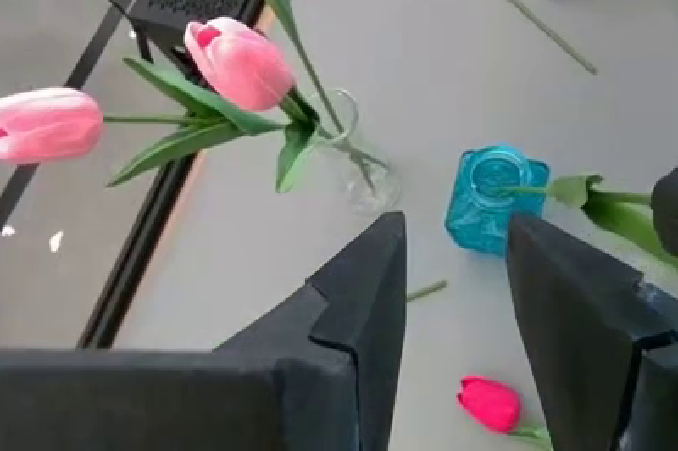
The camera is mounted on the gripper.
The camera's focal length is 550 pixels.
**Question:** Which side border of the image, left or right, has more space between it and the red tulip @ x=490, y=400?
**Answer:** left

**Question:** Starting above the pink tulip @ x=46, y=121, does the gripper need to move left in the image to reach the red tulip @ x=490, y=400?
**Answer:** no

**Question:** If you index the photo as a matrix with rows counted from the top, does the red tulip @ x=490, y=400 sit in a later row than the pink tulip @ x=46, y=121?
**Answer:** yes

